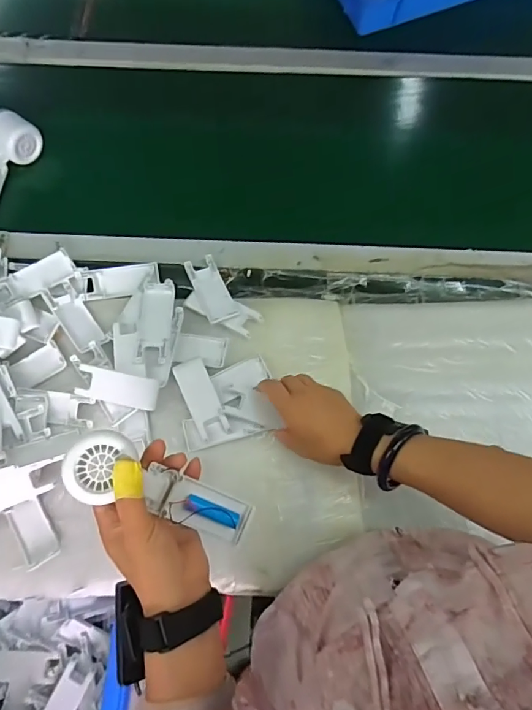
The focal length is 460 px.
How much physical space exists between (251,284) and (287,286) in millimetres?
49

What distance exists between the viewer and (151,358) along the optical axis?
0.564 m

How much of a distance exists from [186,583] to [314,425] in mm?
190

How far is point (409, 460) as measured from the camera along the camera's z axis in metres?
0.418

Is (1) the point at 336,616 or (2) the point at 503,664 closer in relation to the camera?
(2) the point at 503,664

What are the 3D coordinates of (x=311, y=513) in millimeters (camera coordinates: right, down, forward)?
(55, 191, 550)

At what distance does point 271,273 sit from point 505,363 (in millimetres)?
327

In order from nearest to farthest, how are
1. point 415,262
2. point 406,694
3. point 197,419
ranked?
1. point 406,694
2. point 197,419
3. point 415,262

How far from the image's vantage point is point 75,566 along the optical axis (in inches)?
20.45

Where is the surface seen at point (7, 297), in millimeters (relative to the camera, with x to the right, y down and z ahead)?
(-329, -73, 581)

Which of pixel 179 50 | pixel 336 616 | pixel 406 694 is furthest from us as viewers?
pixel 179 50

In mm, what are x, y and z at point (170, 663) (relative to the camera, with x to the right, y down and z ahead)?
(-68, 221, 328)

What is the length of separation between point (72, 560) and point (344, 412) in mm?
352

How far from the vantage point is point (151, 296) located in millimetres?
585

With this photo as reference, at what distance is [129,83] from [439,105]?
61.2cm

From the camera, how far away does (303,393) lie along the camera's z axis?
49.1 centimetres

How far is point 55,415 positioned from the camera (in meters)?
0.558

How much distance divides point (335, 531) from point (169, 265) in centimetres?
39.6

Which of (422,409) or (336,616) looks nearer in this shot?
(336,616)

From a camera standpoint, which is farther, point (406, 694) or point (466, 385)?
point (466, 385)

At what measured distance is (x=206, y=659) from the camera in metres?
0.339

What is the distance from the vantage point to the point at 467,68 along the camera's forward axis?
86.0 centimetres

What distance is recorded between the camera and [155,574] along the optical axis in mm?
338
